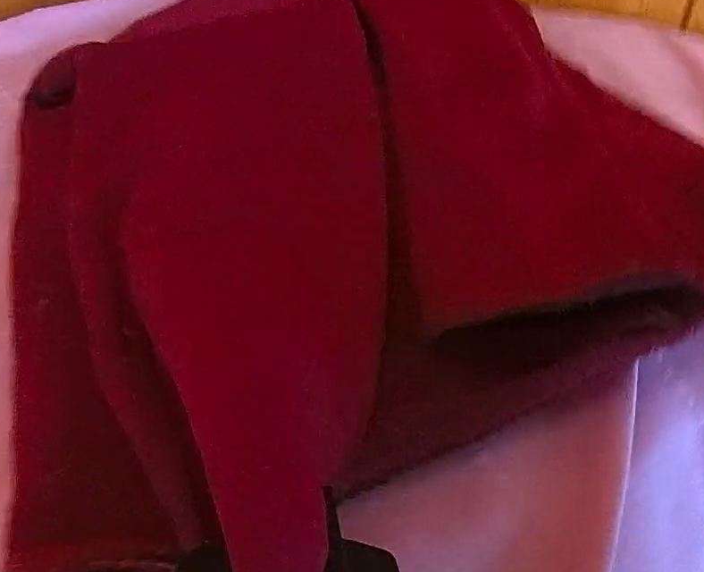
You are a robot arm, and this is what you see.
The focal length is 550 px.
### What is the Euclidean distance between the spot at pixel (292,283) and the spot at pixel (371,451) (inches)?
Approximately 2.1 inches.

### Is the spot at pixel (658,203) less than 20 inches out from the lens? Reply YES or NO.
YES.

### In this picture, how far from the camera is the spot at pixel (589,459) (inches)?
It's 6.5 inches away.

